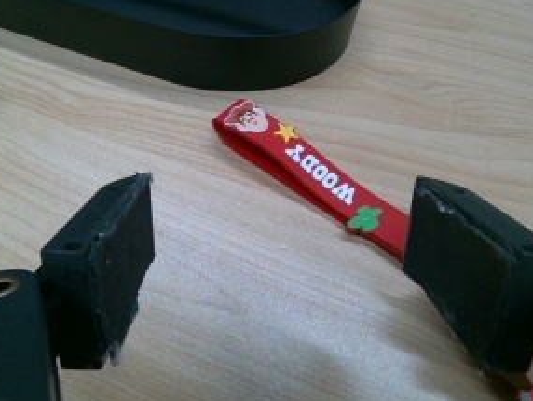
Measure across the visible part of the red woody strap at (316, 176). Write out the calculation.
Physical size ≈ 1.9 cm
Edges: (303, 196), (329, 158)
Size in pixels = √((329 - 303)² + (196 - 158)²) = 46 px
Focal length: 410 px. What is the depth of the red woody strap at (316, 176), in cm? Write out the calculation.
Depth = focal length · physical size / size in pixels = 410 · 1.9 / 46 = 16.9 cm
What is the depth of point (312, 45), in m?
0.197
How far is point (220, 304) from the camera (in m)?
0.133
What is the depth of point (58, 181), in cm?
16.0
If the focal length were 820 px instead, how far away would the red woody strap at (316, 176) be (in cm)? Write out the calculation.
Depth = focal length · physical size / size in pixels = 820 · 1.9 / 46 = 33.9 cm
